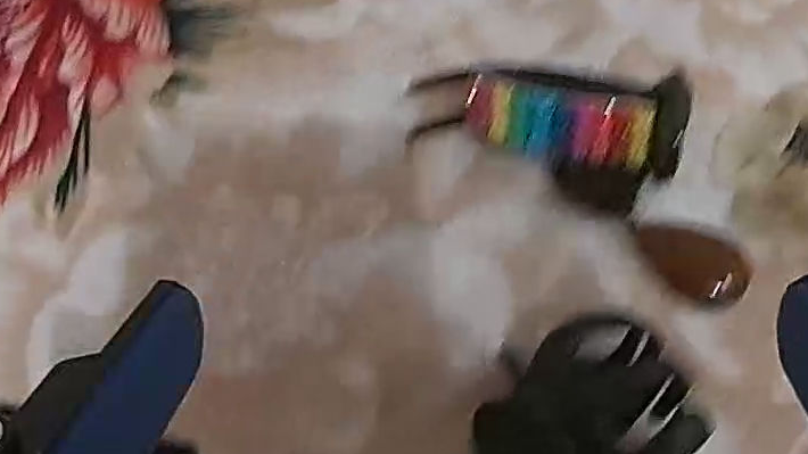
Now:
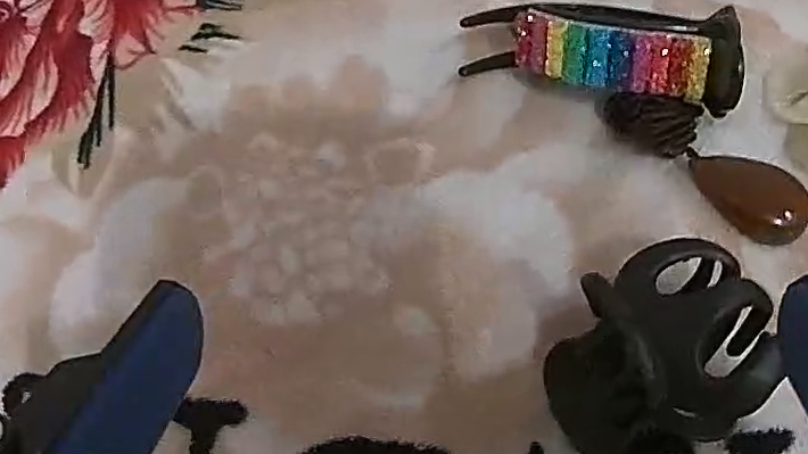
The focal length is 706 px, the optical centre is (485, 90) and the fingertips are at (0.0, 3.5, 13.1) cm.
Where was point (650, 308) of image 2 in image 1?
[573, 377]
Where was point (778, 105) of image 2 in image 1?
[726, 169]
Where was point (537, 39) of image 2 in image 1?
[484, 103]
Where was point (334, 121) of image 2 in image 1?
[291, 176]
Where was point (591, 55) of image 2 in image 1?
[534, 121]
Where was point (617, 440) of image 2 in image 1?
out of view
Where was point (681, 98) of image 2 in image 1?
[620, 167]
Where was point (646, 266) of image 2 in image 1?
[569, 337]
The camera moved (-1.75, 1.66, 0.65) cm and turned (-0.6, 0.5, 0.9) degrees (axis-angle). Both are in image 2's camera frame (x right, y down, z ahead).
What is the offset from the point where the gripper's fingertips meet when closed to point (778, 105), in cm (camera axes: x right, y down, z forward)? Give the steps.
Same point in image 1: (726, 169)
Lens distortion: too large to triangulate
Estimated depth: about 21.8 cm
Right of the camera: about 9.7 cm
Down from the camera: about 0.5 cm
Offset = (right, down, depth) - fingertips = (9.7, 0.5, 21.8) - (0.0, 3.5, 13.1) = (9.7, -3.0, 8.7) cm
Would the fingertips close on that exact spot? no
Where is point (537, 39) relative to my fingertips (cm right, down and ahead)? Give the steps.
Same point in image 1: (484, 103)
Lens distortion: small
Corrected for the turn = (484, 103) rotated by (0.6, -0.5, -0.9) degrees = (478, 96)
Shift in x = 478 - 537 = -59 px
Pixels from centre = 478 - 485 = -7 px
Depth = (focal length * move right - pixels from centre * move ahead) / shift = (706 * (-1.75) - (-7) * 0.65) / (-59) = (-1235.5 - (-4.55)) / (-59) = -1230.95 / (-59) = 20.9 cm
Right of the camera = (x - centre x) * depth / focal length = (537 - 485) * 20.9 / 706 = 1.5 cm
Down from the camera = (y - centre y) * depth / focal length = (39 - 90) * 20.9 / 706 = -1.5 cm
Offset = (right, down, depth) - fingertips = (1.5, -1.5, 20.9) - (0.0, 3.5, 13.1) = (1.5, -5.0, 7.8) cm
Would the fingertips close on that exact spot? no
